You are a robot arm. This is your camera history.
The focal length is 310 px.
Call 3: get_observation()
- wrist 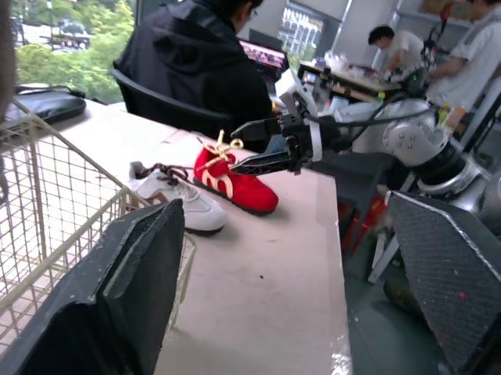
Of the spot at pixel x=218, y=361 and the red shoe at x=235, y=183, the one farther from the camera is the red shoe at x=235, y=183.
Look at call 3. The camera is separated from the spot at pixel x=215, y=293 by 14.0 inches.
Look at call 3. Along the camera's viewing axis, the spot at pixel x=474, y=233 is 2.7 inches out.
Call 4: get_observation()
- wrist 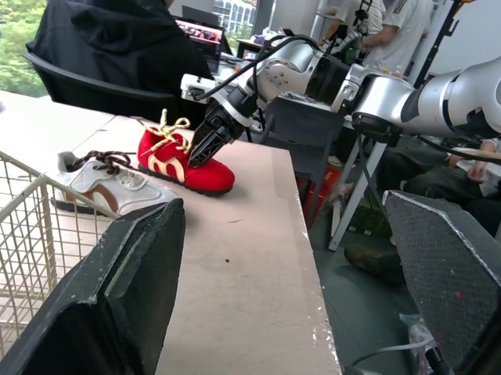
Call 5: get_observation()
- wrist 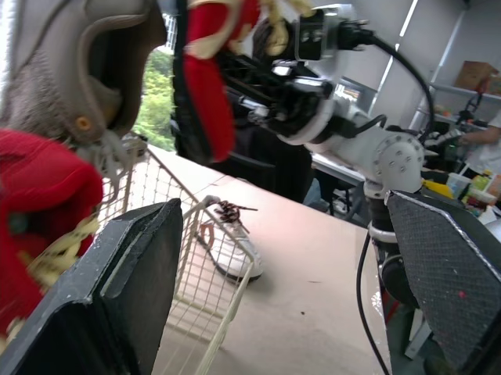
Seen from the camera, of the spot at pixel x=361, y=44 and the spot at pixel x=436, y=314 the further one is the spot at pixel x=361, y=44.
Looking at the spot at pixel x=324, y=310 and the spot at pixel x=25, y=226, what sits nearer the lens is the spot at pixel x=25, y=226.
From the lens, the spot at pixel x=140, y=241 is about 2.7 inches away.
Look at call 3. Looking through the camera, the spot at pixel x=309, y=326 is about 13.7 inches away.
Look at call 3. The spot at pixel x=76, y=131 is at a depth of 23.0 inches.
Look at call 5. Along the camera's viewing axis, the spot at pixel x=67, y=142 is 6.8 inches out.
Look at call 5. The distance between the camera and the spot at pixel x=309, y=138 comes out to 10.7 inches.
